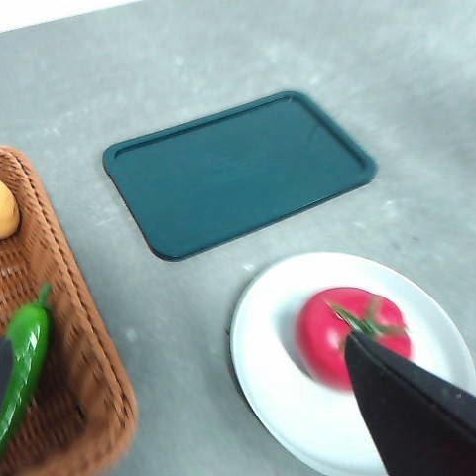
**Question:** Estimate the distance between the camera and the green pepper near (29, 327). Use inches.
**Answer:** 12.8

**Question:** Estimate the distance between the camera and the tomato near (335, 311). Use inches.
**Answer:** 13.5

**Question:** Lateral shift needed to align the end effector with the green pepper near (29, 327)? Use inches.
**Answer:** left: 4.3

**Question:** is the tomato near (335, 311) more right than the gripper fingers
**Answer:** yes

